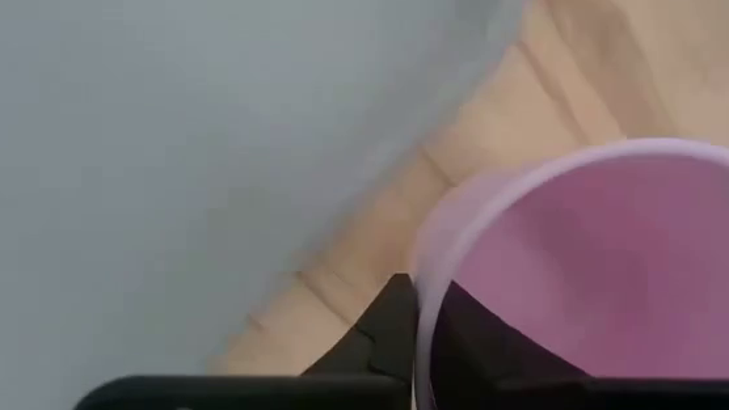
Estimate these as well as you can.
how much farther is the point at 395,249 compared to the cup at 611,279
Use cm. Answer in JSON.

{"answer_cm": 3.4}

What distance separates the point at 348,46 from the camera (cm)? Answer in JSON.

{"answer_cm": 16.3}

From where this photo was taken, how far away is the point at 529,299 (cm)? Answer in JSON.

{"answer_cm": 16.2}

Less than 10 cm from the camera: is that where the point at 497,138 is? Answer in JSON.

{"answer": false}

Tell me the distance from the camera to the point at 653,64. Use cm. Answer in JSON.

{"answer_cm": 19.7}

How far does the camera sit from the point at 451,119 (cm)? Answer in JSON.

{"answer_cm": 17.6}

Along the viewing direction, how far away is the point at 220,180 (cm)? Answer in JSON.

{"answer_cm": 15.8}

